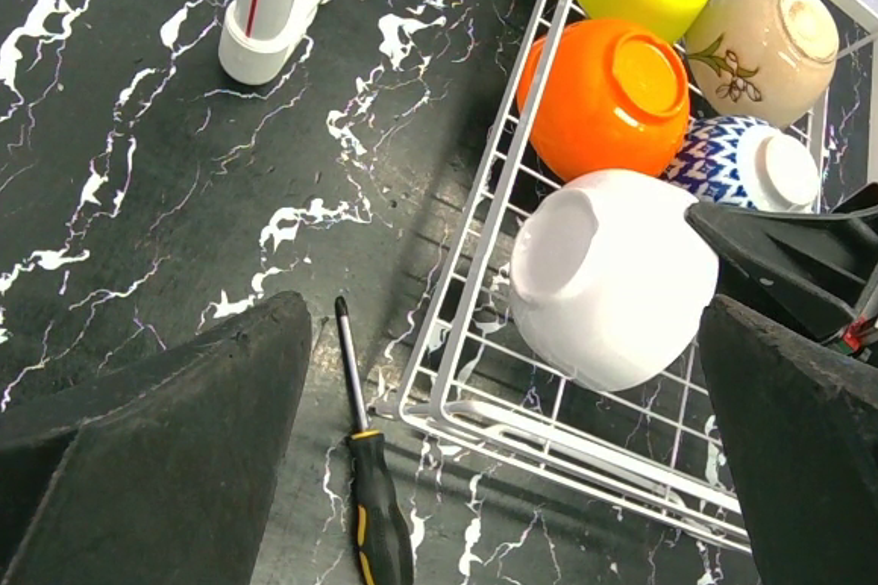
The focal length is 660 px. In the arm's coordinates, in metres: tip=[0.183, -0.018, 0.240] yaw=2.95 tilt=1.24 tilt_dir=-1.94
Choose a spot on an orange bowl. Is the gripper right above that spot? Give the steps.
Orange bowl: pixel (611, 120)
Spot straight below the gripper: (302, 387)
Gap right in the picture ≈ 0.137 m
Gap up in the picture ≈ 0.146 m
Picture right, in the arm's axes = (cos(yaw), sin(yaw)) = (cos(2.95), sin(2.95)) = (-0.982, 0.190)
Picture up, in the arm's axes = (-sin(yaw), cos(yaw)) = (-0.190, -0.982)
Move = gap right × picture right + gap up × picture up = 0.137 × (-0.982, 0.190) + 0.146 × (-0.190, -0.982) = (-0.162, -0.117) m
New position = tip + move = (0.183, -0.018) + (-0.162, -0.117) = (0.021, -0.135) m
Distance to move = √((-0.162)² + (-0.117)²) = 0.200 m
Lined up (within 0.02 m)? 0.200 ≥ 0.02, so no
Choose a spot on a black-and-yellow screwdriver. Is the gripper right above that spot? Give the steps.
Black-and-yellow screwdriver: pixel (384, 544)
Spot straight below the gripper: (302, 387)
Gap right in the picture ≈ 0.042 m
Gap up in the picture ≈ -0.074 m
Picture right, in the arm's axes = (cos(yaw), sin(yaw)) = (cos(2.95), sin(2.95)) = (-0.982, 0.190)
Picture up, in the arm's axes = (-sin(yaw), cos(yaw)) = (-0.190, -0.982)
Move = gap right × picture right + gap up × picture up = 0.042 × (-0.982, 0.190) + (-0.074) × (-0.190, -0.982) = (-0.027, 0.081) m
New position = tip + move = (0.183, -0.018) + (-0.027, 0.081) = (0.156, 0.063) m
Distance to move = √((-0.027)² + 0.081²) = 0.085 m
Lined up (within 0.02 m)? 0.085 ≥ 0.02, so no
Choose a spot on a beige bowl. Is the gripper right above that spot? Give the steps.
Beige bowl: pixel (763, 32)
Spot straight below the gripper: (302, 387)
Gap right in the picture ≈ 0.259 m
Gap up in the picture ≈ 0.239 m
Picture right, in the arm's axes = (cos(yaw), sin(yaw)) = (cos(2.95), sin(2.95)) = (-0.982, 0.190)
Picture up, in the arm's axes = (-sin(yaw), cos(yaw)) = (-0.190, -0.982)
Move = gap right × picture right + gap up × picture up = 0.259 × (-0.982, 0.190) + 0.239 × (-0.190, -0.982) = (-0.300, -0.185) m
New position = tip + move = (0.183, -0.018) + (-0.300, -0.185) = (-0.117, -0.203) m
Distance to move = √((-0.300)² + (-0.185)²) = 0.352 m
Lined up (within 0.02 m)? 0.352 ≥ 0.02, so no
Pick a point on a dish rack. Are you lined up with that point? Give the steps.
Dish rack: pixel (634, 437)
Spot straight below the gripper: (302, 387)
Gap right in the picture ≈ 0.212 m
Gap up in the picture ≈ -0.022 m
Picture right, in the arm's axes = (cos(yaw), sin(yaw)) = (cos(2.95), sin(2.95)) = (-0.982, 0.190)
Picture up, in the arm's axes = (-sin(yaw), cos(yaw)) = (-0.190, -0.982)
Move = gap right × picture right + gap up × picture up = 0.212 × (-0.982, 0.190) + (-0.022) × (-0.190, -0.982) = (-0.204, 0.062) m
New position = tip + move = (0.183, -0.018) + (-0.204, 0.062) = (-0.021, 0.044) m
Distance to move = √((-0.204)² + 0.062²) = 0.213 m
Lined up (within 0.02 m)? 0.213 ≥ 0.02, so no
